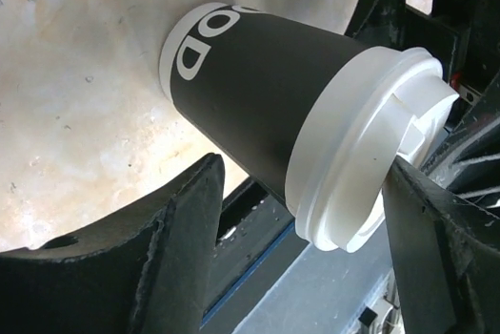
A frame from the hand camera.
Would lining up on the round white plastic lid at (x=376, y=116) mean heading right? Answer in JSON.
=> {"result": true}
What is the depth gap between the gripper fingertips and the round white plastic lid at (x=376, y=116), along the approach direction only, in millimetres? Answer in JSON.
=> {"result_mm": 6}
